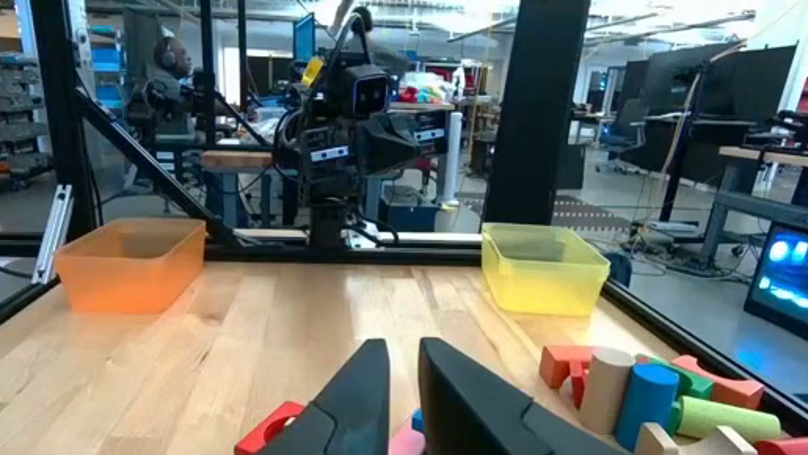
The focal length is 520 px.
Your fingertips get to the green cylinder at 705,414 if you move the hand 25.5cm right, 16.9cm down and 22.4cm forward.
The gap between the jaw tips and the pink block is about 27.1cm.
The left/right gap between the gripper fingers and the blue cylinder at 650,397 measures 20.2cm right.
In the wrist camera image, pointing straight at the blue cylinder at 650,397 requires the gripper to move down.
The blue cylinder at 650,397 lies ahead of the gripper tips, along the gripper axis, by 21.2cm.
